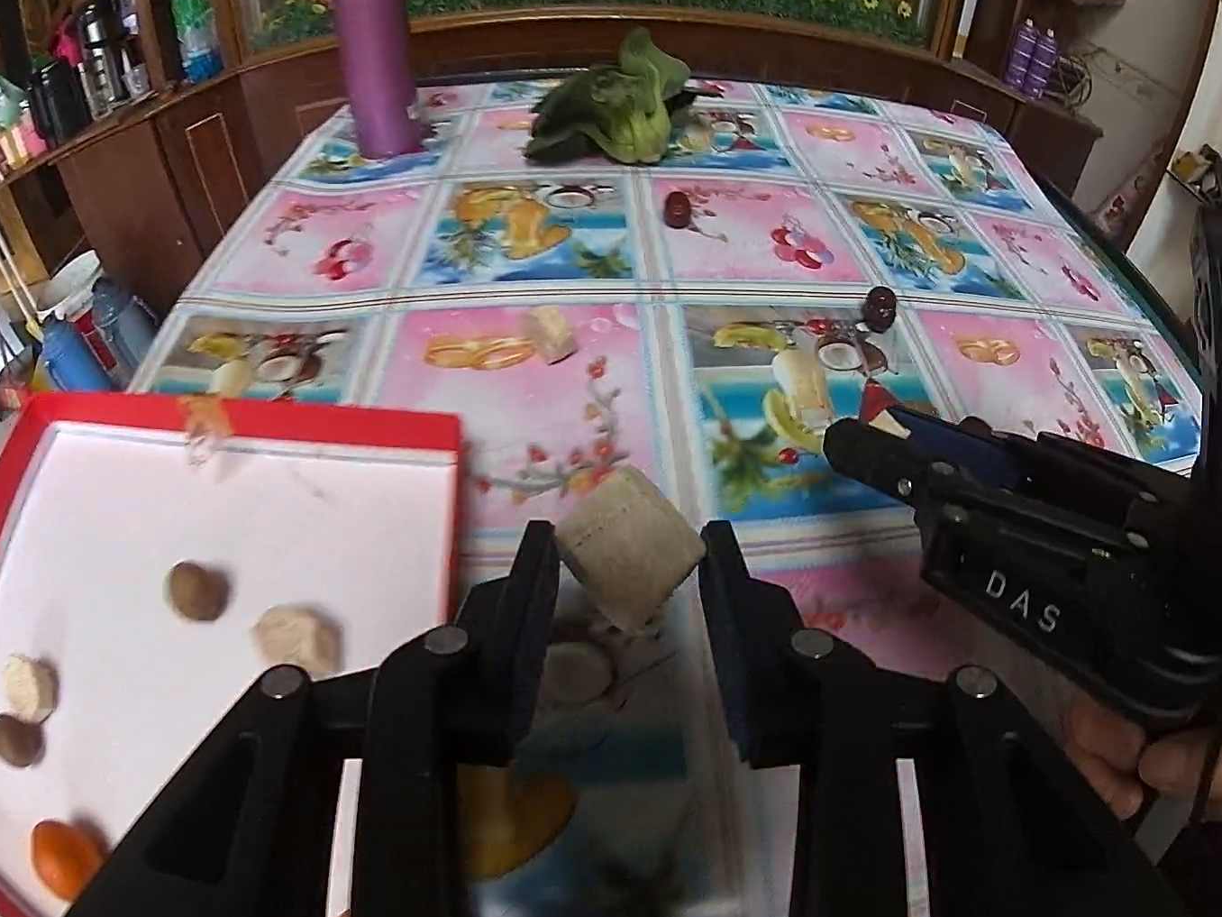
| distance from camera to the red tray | 7.3 inches |
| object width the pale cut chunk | 1.0 inches |
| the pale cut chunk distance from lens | 4.1 inches |
